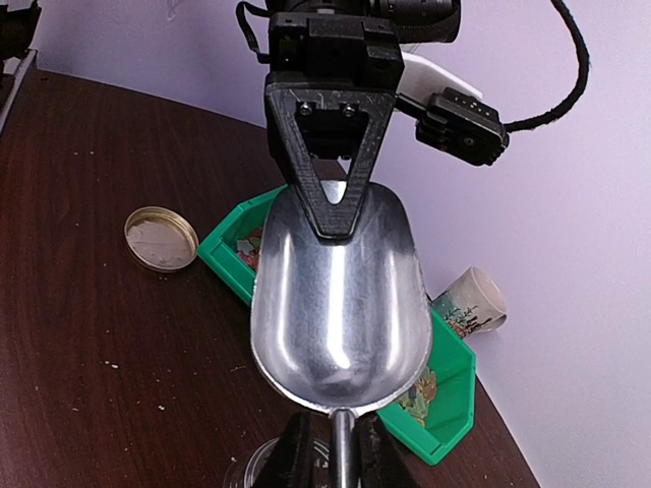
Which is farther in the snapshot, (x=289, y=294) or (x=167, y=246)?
(x=167, y=246)

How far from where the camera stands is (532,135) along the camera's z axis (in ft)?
1.857

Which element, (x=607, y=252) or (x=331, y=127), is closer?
(x=331, y=127)

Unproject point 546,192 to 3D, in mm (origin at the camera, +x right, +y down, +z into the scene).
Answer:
(399, -91, 547)

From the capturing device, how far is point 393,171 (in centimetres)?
78.0

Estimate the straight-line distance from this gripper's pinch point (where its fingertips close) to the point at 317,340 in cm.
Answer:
4.2

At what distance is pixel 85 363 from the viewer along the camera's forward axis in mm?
214

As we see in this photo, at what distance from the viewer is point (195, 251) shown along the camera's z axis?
14.16 inches

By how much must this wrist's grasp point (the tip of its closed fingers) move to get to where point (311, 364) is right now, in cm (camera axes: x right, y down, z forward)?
(-0.9, -1.0, 2.9)

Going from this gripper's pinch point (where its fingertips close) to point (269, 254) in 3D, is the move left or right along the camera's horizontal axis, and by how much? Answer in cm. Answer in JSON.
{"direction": "left", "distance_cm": 2.7}

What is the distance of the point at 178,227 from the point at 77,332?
0.173 m

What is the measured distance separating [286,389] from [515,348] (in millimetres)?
605

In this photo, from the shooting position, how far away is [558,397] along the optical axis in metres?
0.493

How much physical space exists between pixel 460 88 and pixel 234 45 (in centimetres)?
54.9

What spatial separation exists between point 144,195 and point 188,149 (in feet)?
0.470

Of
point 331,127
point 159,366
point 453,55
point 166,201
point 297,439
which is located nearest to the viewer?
point 297,439

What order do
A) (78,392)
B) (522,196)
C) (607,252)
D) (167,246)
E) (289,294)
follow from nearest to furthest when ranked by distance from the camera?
(289,294) < (78,392) < (167,246) < (607,252) < (522,196)

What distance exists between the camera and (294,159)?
0.499 ft

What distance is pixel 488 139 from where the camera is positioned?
0.182 meters

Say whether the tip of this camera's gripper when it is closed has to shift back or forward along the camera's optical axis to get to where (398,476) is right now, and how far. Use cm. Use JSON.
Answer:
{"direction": "back", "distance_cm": 3.3}

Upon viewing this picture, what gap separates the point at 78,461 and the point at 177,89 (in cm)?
61.1

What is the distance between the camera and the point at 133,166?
38.7 centimetres

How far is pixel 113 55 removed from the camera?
0.444 metres

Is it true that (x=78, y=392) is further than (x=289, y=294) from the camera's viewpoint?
Yes

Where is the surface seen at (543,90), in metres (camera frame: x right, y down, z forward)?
(0.421, -0.298, 0.547)

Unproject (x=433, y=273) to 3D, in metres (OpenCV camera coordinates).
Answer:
(0.215, 0.067, 0.696)

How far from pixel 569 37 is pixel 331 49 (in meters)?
0.683
